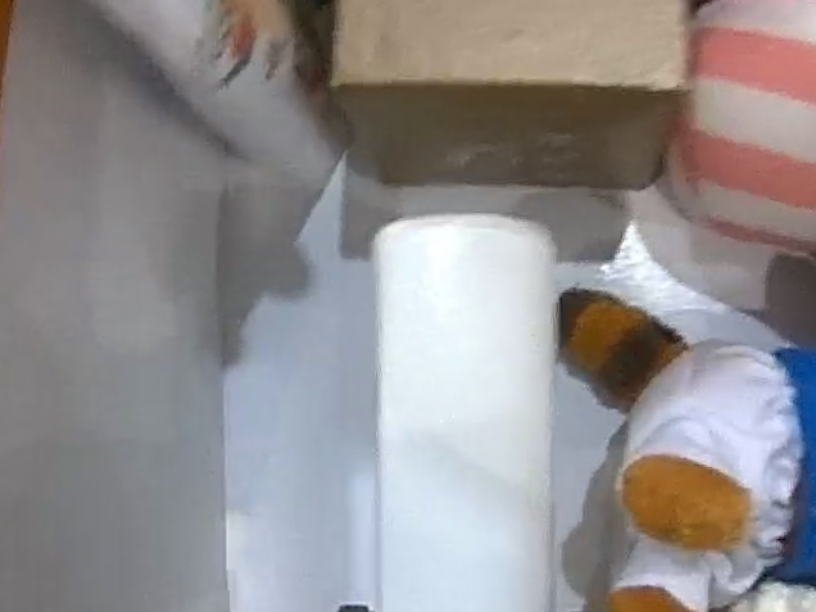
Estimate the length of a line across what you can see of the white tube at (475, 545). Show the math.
Real size ≈ 2.2 cm
Edge pixels: (379, 546), (551, 545)
Apparent size = √((551 − 379)² + (546 − 545)²) = 172 px
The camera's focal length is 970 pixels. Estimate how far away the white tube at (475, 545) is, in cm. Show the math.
Depth = focal length × real size / apparent size = 970 × 2.2 / 172 = 12.4 cm
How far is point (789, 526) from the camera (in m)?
0.170
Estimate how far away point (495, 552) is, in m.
0.120
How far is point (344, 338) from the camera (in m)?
0.216
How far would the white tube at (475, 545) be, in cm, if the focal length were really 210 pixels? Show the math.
Depth = focal length × real size / apparent size = 210 × 2.2 / 172 = 2.7 cm
